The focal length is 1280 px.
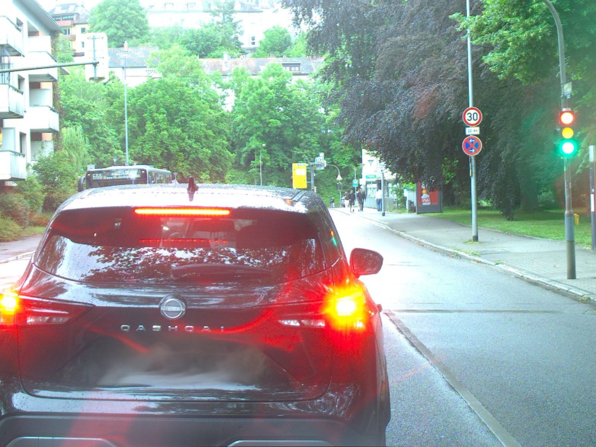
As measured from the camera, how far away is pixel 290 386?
16.9 feet

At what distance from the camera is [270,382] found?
513 centimetres

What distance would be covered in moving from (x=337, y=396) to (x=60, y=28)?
7178 centimetres

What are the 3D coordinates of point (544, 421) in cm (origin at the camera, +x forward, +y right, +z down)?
(907, 175, 140)

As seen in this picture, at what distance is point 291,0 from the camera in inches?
2521

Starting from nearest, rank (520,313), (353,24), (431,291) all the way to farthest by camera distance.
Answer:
(520,313) < (431,291) < (353,24)

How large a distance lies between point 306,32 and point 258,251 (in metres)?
59.2

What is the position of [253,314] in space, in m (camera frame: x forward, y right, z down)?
(5.13, -0.18, 0.36)

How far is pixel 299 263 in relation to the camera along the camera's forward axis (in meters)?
5.15

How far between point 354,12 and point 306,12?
2.90 m

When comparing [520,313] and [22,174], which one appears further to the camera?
[22,174]

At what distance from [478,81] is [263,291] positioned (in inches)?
1570

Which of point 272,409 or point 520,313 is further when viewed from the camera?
point 520,313

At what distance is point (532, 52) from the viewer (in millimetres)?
31694

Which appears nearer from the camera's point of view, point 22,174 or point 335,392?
point 335,392

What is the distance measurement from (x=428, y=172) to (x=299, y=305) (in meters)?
63.2

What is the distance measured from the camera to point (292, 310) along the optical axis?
5.21 metres

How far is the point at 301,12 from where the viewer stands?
208 ft

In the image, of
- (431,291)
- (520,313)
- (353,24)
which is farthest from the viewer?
(353,24)

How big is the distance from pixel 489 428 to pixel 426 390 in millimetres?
1759

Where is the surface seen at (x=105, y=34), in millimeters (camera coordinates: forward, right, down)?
(35423, -5337, -5225)

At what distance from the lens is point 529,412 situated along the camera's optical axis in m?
9.47

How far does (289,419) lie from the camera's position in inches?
202
